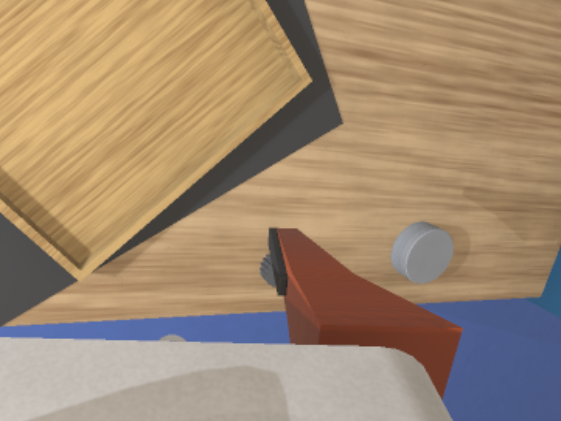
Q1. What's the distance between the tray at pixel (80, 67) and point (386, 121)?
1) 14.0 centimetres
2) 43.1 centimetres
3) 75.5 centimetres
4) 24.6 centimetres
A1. 4

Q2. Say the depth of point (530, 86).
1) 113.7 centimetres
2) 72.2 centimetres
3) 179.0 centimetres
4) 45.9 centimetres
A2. 4

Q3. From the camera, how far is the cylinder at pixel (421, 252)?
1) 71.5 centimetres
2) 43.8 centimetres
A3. 2

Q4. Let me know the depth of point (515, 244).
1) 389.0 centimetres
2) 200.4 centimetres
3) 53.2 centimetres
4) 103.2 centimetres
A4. 3

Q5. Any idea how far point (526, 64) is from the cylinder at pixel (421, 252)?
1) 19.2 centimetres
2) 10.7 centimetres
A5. 1

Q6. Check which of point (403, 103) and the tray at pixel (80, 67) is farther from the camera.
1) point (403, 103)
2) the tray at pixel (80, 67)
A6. 1

